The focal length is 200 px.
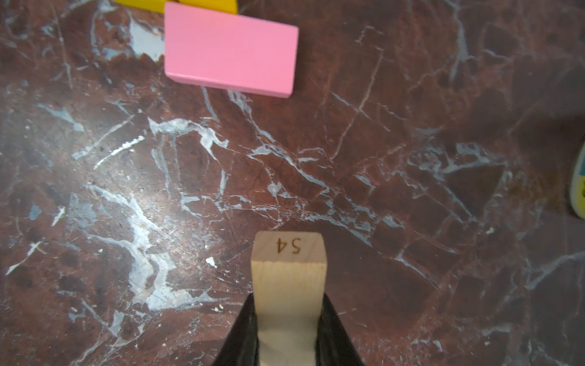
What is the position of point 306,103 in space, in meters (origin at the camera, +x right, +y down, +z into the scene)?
(0.011, -0.044, 0.121)

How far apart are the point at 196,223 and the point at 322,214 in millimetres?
80

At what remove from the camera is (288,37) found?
0.100m

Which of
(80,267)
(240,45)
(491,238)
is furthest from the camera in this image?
(491,238)

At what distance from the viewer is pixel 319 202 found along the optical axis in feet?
0.440

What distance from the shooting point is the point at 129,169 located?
11.6 centimetres

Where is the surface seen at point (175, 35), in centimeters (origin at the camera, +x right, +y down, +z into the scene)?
(-5.1, -6.3, 9.4)

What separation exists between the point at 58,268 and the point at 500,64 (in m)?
0.300

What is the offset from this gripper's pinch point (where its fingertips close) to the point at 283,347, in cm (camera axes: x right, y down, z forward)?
(-0.2, 1.0, -1.5)

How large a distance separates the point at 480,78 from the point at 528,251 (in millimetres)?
142

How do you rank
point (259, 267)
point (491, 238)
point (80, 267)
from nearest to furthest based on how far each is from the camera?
point (259, 267) → point (80, 267) → point (491, 238)

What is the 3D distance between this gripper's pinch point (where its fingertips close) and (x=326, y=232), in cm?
5.5

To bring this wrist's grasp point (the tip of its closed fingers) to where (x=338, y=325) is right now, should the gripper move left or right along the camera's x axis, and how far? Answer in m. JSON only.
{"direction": "right", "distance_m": 0.017}

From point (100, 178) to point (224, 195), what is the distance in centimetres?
6.7

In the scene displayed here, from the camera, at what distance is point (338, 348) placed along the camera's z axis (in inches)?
2.46

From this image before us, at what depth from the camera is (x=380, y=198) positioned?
140 millimetres

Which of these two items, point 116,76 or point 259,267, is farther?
point 116,76

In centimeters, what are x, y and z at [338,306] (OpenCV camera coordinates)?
(3.9, 8.7, 15.4)

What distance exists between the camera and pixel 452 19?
0.125 m

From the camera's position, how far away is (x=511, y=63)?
13.5 centimetres

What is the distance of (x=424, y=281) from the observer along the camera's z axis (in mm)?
161

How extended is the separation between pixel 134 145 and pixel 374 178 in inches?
5.72

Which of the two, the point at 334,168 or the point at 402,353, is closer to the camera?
the point at 334,168

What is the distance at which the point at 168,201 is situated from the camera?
0.398ft

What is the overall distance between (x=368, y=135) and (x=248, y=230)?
95 millimetres

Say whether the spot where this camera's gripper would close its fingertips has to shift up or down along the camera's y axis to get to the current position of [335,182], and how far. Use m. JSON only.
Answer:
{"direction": "up", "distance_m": 0.051}

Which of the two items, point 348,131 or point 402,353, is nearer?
point 348,131
